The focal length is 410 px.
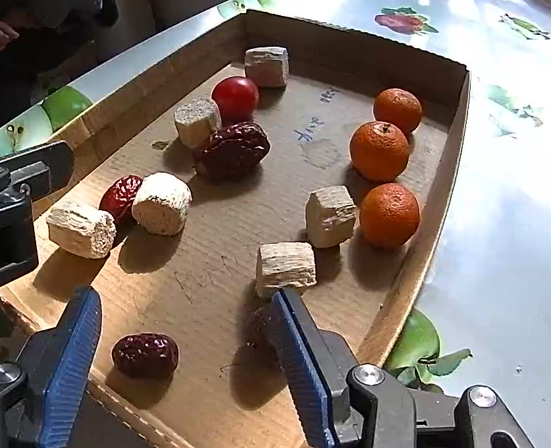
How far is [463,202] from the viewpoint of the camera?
0.745 ft

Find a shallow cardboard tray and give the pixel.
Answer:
(440,196)

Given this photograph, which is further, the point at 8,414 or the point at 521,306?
the point at 521,306

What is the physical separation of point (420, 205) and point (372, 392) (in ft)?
0.554

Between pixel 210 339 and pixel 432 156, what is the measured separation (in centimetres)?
18.1

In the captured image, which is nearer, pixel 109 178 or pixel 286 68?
pixel 109 178

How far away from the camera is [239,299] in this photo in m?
0.183

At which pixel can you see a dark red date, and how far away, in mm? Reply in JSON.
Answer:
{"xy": [145, 354], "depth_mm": 149}

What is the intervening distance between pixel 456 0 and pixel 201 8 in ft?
5.200

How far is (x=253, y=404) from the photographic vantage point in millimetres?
153

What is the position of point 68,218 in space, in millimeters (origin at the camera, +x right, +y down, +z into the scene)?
(-99, -2, 177)

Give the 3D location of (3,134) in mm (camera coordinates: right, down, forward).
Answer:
(-195, -63, 240)

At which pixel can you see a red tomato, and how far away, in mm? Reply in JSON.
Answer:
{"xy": [233, 97], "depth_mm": 254}

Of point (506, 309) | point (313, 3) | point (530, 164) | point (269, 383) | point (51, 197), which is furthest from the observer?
point (313, 3)

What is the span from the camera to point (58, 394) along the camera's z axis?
2.75 inches

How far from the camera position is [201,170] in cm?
22.2

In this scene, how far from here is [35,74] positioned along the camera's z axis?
835mm

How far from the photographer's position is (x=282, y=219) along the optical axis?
213 millimetres

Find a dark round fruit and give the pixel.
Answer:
[259,325]

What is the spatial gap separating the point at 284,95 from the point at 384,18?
0.717 feet

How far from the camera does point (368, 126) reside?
0.223m
